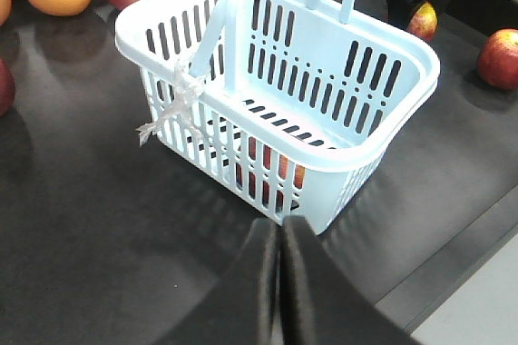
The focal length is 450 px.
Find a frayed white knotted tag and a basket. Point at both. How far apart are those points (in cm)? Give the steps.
Frayed white knotted tag: pixel (186, 90), depth ≈ 35.1 cm
Basket: pixel (278, 88), depth ≈ 56.8 cm
Offset across the image ≈ 7.9 cm
Depth offset = 56.8 - 35.1 = 21.7 cm
Total distance = √(offset across the image² + depth offset²) = √(7.9² + 21.7²) = 23.1 cm
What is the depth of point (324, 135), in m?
0.535
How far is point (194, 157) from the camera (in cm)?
46.7
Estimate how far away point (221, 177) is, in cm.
45.5
